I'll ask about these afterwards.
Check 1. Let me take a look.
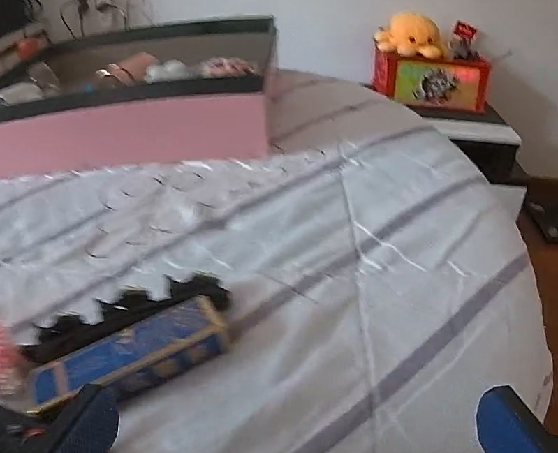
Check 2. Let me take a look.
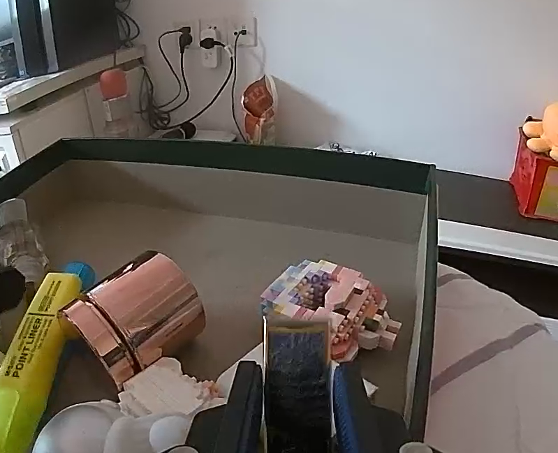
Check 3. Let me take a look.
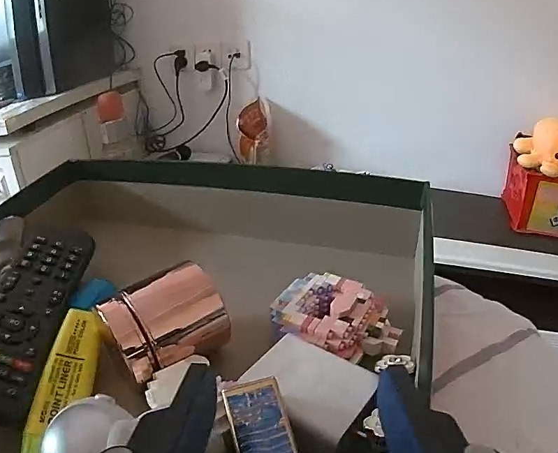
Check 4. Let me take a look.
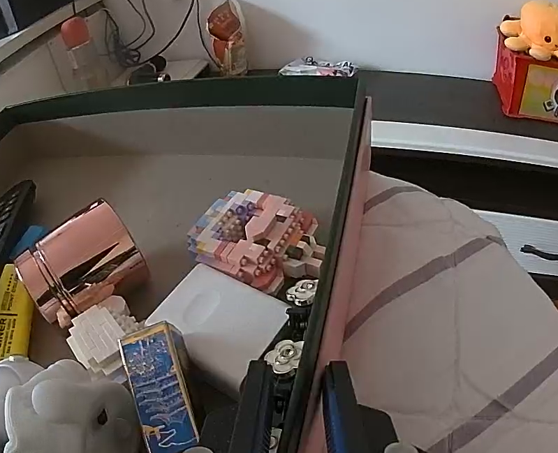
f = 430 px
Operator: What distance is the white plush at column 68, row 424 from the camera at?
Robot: 104 millimetres.
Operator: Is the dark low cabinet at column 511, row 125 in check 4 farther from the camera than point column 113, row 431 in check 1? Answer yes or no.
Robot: Yes.
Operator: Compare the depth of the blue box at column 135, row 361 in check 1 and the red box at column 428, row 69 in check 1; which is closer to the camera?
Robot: The blue box.
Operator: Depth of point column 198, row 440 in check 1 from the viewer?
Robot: 127 millimetres.
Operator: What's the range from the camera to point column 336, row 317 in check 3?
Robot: 194 millimetres.
